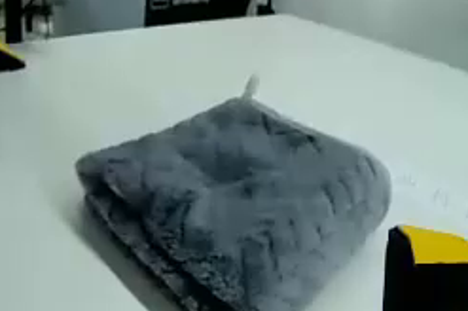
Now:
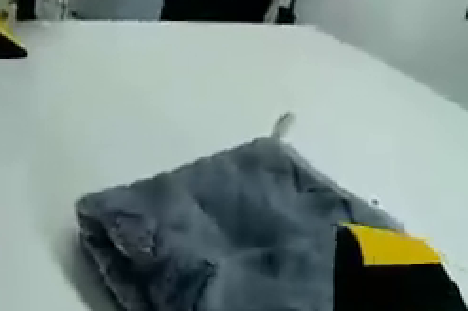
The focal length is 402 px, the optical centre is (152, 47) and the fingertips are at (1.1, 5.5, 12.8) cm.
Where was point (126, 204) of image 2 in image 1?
[116, 155]
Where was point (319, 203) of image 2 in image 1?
[288, 142]
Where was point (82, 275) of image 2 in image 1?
[87, 232]
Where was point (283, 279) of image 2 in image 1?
[258, 199]
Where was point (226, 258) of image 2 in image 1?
[208, 189]
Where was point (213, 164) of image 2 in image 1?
[191, 124]
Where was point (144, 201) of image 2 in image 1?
[131, 152]
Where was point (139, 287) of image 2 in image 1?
[137, 222]
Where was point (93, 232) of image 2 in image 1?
[95, 186]
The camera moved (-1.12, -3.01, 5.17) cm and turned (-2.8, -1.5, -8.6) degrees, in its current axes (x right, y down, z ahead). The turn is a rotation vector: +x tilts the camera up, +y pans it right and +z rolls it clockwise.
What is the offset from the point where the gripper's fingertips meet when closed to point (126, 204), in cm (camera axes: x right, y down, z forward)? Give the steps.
In image 1: (116, 155)
Lens distortion: too large to triangulate
Depth by eye ≈ 20.5 cm
Right of the camera ≈ -1.4 cm
Down from the camera ≈ 8.5 cm
From the fingertips = (right, down, depth) - fingertips = (-1.4, 8.5, 20.5) - (1.1, 5.5, 12.8) = (-2.5, 3.0, 7.7) cm
If I closed now, would that point be between the fingertips? no
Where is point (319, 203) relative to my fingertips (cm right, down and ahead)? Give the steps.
In image 1: (288, 142)
Lens distortion: too large to triangulate
Depth by eye ≈ 23.7 cm
Right of the camera ≈ 11.1 cm
Down from the camera ≈ 10.5 cm
From the fingertips = (right, down, depth) - fingertips = (11.1, 10.5, 23.7) - (1.1, 5.5, 12.8) = (10.0, 5.0, 10.9) cm
If I closed now, would that point be between the fingertips? no
